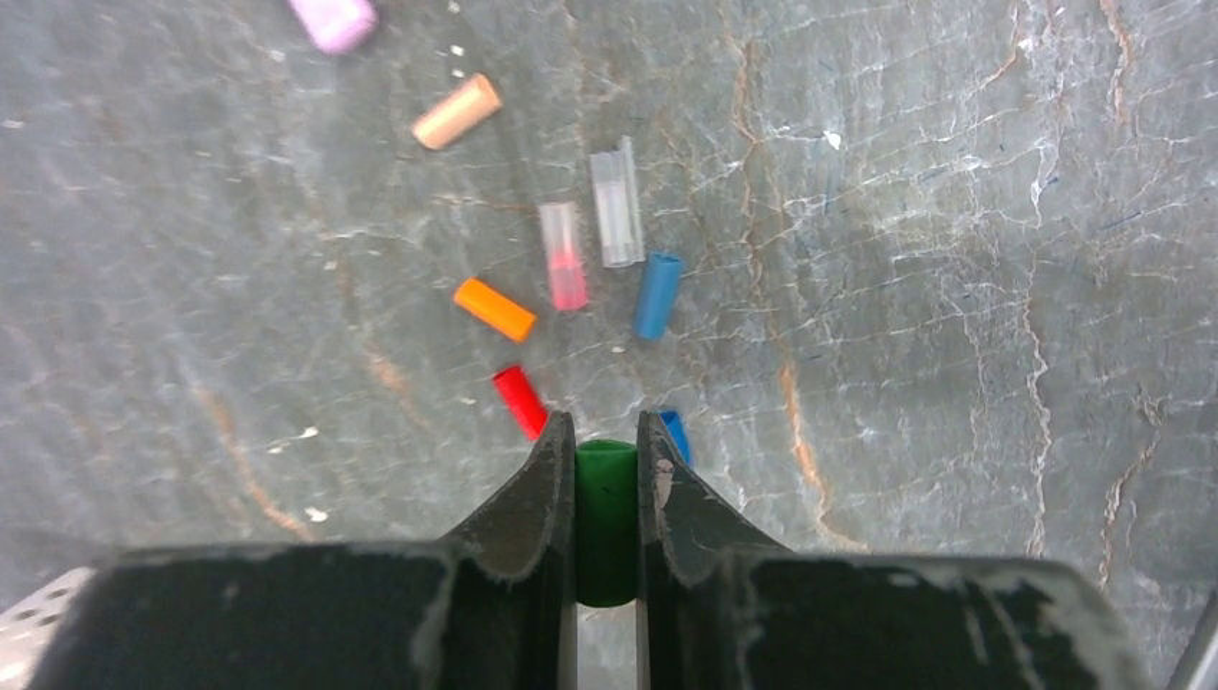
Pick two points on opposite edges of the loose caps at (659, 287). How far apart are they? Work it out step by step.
Real size ≈ 3.2 cm
Edge pixels: (646, 338), (669, 251)
Size in the image = sqrt((669 - 646)^2 + (338 - 251)^2) = 90 px
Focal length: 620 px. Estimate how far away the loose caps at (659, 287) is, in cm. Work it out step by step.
Depth = focal length * real size / size in the image = 620 * 3.2 / 90 = 22.0 cm
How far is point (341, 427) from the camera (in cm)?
28.5
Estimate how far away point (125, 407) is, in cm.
30.8
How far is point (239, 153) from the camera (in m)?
0.246
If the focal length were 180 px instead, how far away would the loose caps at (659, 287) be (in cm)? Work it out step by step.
Depth = focal length * real size / size in the image = 180 * 3.2 / 90 = 6.4 cm
